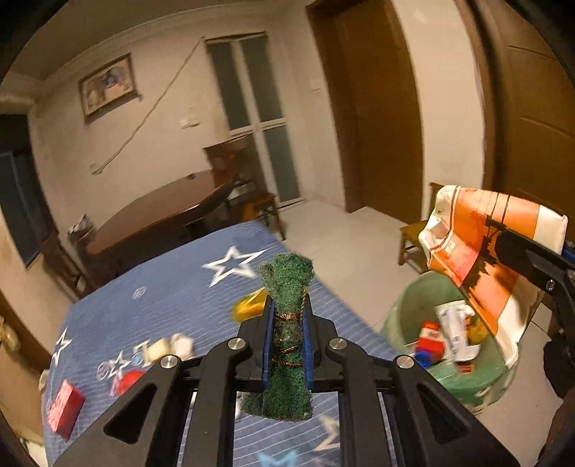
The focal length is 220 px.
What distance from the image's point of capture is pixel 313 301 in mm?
351

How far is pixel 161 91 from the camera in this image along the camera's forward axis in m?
1.355

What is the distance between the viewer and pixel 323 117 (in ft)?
5.591

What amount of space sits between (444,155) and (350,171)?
3.238 feet

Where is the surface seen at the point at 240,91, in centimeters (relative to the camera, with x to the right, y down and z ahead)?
(-44.7, -147.2, 170.2)

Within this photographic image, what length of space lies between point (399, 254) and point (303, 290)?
1.335 metres

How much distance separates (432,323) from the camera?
0.326 metres

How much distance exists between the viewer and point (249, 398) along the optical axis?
3.11 inches

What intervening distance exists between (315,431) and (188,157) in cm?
206.8

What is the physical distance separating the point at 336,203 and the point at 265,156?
86.2cm

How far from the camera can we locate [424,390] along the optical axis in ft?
0.160

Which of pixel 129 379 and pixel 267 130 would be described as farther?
pixel 267 130

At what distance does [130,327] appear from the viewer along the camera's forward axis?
360mm

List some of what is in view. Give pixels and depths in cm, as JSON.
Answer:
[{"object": "green scrubber", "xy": [287, 309], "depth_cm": 10.1}, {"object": "green bin", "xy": [445, 341], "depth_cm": 28.0}, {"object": "blue star-print cloth", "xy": [172, 287], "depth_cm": 45.1}]

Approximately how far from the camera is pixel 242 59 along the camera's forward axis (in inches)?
60.90

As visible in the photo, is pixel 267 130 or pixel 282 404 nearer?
pixel 282 404

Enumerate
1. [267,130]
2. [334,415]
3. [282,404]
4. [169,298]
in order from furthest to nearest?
[267,130], [169,298], [334,415], [282,404]

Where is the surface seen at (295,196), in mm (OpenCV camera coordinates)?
(96, -550, 2450)
